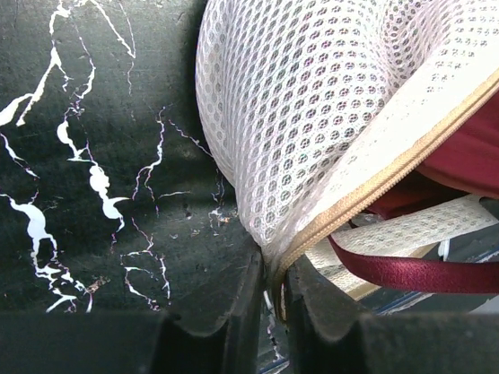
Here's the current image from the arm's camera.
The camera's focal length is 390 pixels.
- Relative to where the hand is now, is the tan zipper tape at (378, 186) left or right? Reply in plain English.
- The lateral correction needed for the tan zipper tape at (378, 186) is to the right.
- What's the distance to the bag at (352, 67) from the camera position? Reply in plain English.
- The camera sees the bag at (352, 67) at a depth of 12.2 cm.
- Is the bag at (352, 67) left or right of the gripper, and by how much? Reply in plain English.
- The lateral shift required before the jaws line up with the bag at (352, 67) is 2.6 cm right.
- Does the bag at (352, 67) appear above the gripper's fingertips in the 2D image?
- Yes.
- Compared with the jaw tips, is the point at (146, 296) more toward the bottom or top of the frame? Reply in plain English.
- The point at (146, 296) is nearer the bottom of the frame than the jaw tips.
